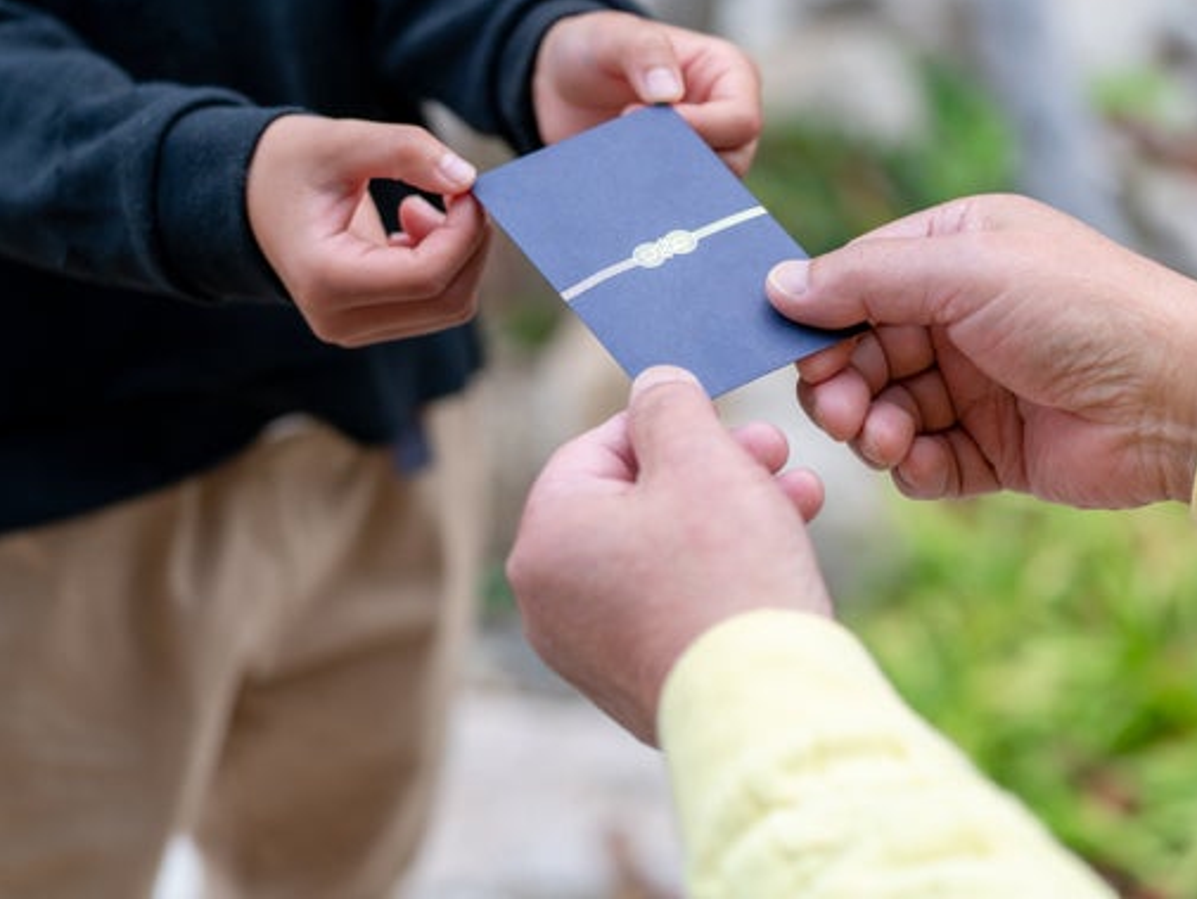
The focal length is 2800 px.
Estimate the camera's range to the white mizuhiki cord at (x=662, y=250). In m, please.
approx. 0.854m

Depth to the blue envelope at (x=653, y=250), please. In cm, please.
approx. 85.3cm

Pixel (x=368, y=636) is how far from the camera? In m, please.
approx. 1.084m

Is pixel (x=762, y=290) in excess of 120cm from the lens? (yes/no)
no

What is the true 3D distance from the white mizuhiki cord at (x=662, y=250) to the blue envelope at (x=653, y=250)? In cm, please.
approx. 0.3cm

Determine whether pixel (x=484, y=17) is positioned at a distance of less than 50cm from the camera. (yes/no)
no

